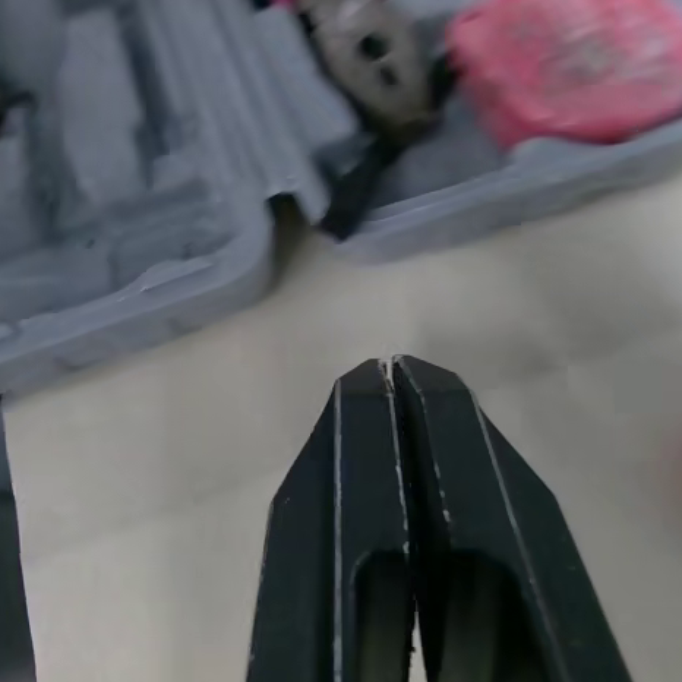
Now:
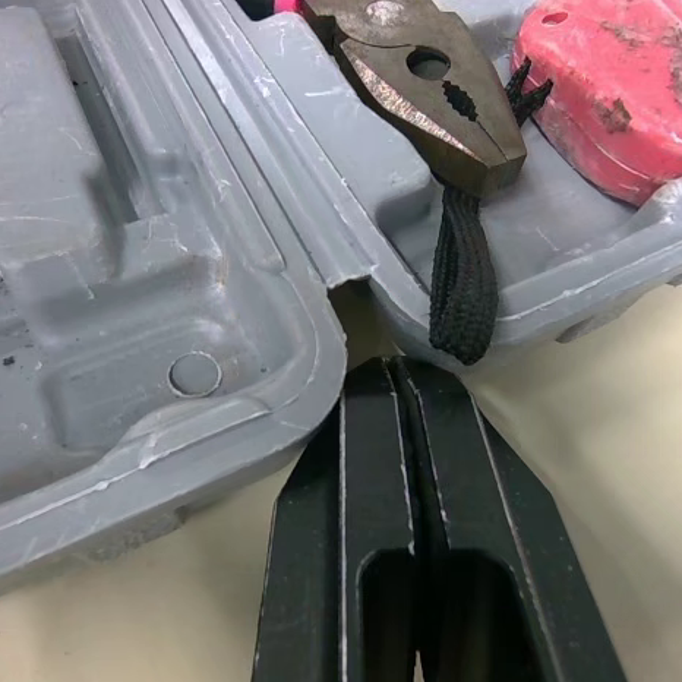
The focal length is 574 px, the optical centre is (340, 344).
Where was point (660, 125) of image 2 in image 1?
moved
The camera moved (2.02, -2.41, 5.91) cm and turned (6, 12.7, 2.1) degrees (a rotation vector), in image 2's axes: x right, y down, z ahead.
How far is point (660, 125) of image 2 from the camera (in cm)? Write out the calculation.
Same point in image 1: it moved, so can't triangulate
Depth ≈ 10.7 cm
